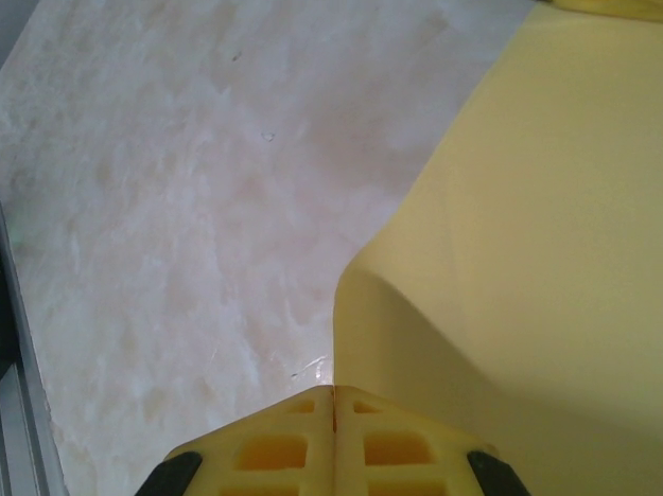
What's the range from the camera to point (x=500, y=162)?
Options: 11.3 cm | 6.1 cm | 1.8 cm | 3.3 cm
11.3 cm
Of point (x=201, y=377) and point (x=570, y=16), is the latter farther from the camera?
Options: Yes | No
No
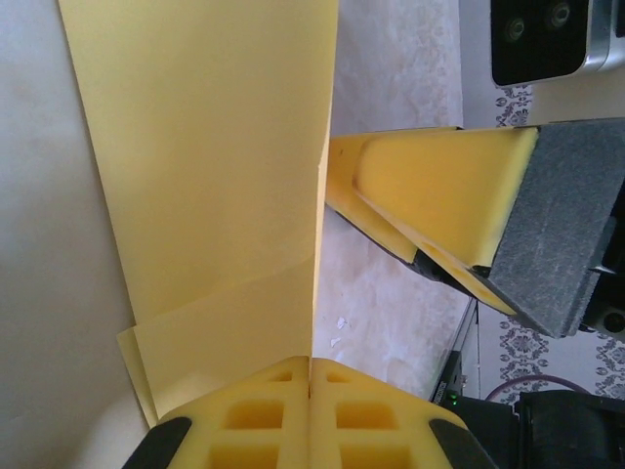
What's the range from the camera to point (x=488, y=372)?
Options: 65.8 cm | 31.7 cm
65.8 cm
Of point (x=443, y=54) and point (x=167, y=195), is the latter farther from the camera?
Options: Yes | No
No
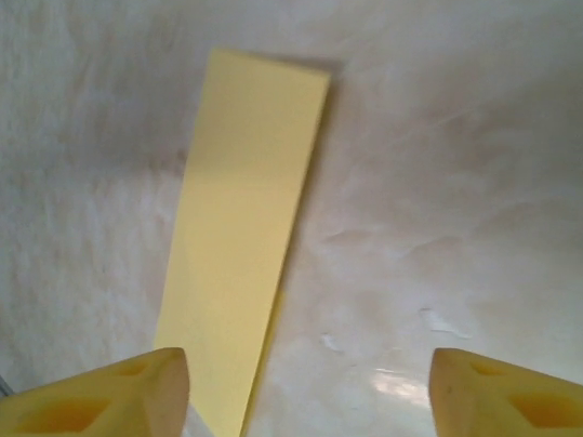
What's the range from the camera to point (x=116, y=341)?
Options: 56.0 cm | 93.9 cm | 33.4 cm
33.4 cm
Of point (x=148, y=402) and point (x=120, y=185), is the latter farther from the camera?
Options: Yes | No
Yes
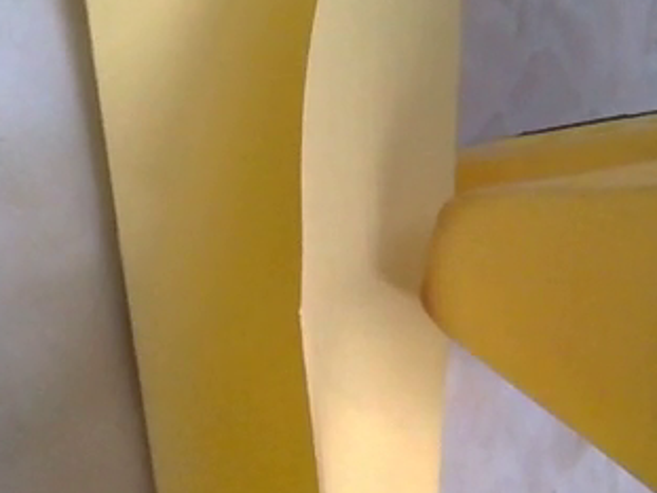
What's the range from the camera to point (x=328, y=447)?
Options: 14.3 cm | 21.7 cm | 9.4 cm | 6.2 cm
9.4 cm
